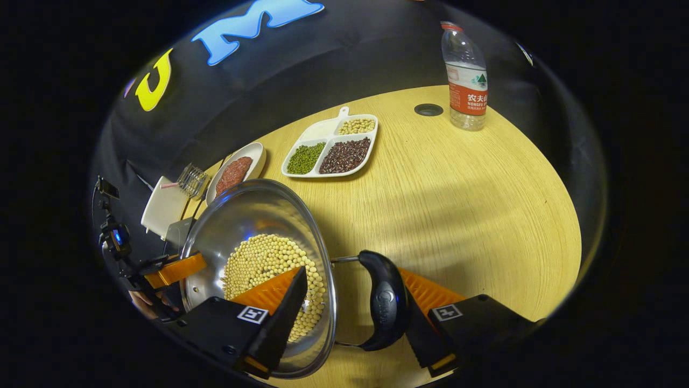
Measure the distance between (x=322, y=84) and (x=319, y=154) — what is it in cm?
26.6

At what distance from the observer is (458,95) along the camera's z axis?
15.8cm

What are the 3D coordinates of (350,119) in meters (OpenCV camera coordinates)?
(0.008, -0.172, 0.299)

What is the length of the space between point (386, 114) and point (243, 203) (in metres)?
0.306

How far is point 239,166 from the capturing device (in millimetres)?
359

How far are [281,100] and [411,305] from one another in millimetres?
535

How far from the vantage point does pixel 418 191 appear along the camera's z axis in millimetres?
180

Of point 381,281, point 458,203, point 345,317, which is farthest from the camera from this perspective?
point 458,203

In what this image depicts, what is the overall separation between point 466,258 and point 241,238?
0.942 ft

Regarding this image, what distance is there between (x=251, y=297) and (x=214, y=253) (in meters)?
0.198

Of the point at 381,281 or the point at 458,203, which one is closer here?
the point at 381,281

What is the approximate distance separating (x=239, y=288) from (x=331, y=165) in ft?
0.799

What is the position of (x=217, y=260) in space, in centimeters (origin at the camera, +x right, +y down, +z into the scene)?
(-20.7, 11.4, 20.4)

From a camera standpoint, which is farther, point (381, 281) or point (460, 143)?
point (460, 143)

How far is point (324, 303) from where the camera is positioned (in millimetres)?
137

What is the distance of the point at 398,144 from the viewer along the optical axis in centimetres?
23.4

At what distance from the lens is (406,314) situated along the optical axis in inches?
2.96

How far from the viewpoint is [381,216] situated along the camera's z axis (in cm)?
18.0

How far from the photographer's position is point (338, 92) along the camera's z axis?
14.75 inches

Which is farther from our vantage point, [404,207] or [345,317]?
[404,207]

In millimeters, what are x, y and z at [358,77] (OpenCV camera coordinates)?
(31, -345, 333)

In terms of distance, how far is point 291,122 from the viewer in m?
0.450

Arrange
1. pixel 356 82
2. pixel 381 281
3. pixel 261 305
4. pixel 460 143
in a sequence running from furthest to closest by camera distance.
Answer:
pixel 356 82
pixel 460 143
pixel 381 281
pixel 261 305
